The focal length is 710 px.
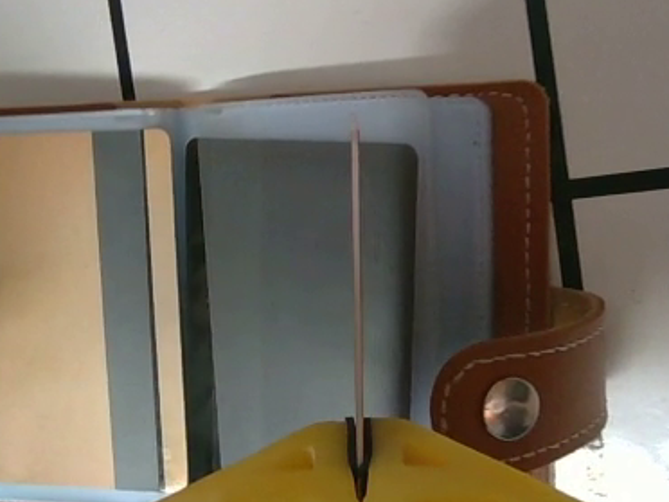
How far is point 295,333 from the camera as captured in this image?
156mm

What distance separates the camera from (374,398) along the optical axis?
14.5cm

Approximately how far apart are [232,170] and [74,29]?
64 millimetres

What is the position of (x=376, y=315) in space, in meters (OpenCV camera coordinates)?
(0.008, 0.013, 0.142)

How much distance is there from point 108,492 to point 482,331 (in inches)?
4.00

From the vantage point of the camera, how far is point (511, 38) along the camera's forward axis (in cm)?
13.7

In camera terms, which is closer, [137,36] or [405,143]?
[405,143]

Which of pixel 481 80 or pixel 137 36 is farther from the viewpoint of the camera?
pixel 137 36

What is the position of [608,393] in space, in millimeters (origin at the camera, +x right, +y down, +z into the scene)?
(54, 28, 142)

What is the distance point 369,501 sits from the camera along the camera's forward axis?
7.1cm

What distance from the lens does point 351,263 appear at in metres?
0.148

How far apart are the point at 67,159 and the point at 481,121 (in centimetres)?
9.4

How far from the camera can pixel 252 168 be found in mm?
153

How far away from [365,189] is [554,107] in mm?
40

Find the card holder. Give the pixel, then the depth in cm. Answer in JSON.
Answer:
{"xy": [518, 150], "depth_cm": 13.5}

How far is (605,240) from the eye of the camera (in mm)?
137

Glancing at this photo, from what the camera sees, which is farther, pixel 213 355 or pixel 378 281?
pixel 213 355

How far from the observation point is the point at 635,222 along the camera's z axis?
5.28 inches
